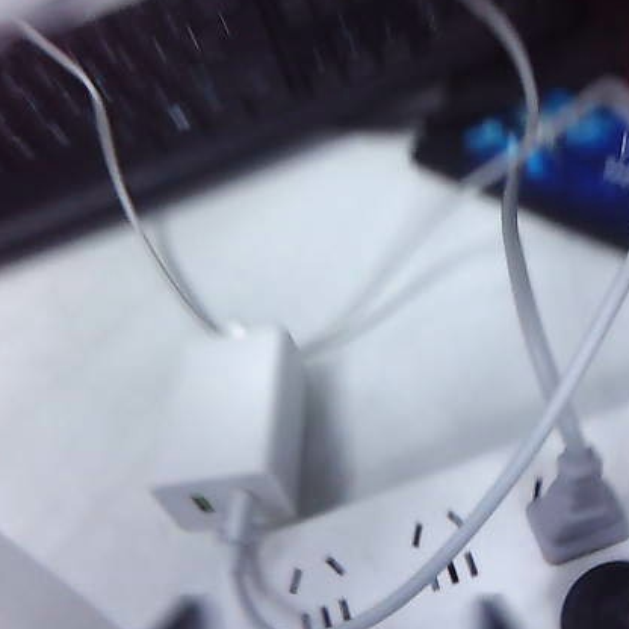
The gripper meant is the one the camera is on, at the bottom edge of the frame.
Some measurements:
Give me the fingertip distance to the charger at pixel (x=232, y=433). Around 15.5 cm
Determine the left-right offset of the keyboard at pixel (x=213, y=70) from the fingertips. 9.7 cm to the left
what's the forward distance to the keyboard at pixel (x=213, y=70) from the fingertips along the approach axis Around 31.2 cm
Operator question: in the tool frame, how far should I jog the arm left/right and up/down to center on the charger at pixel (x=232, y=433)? 5.5 cm to the left; 7.3 cm down
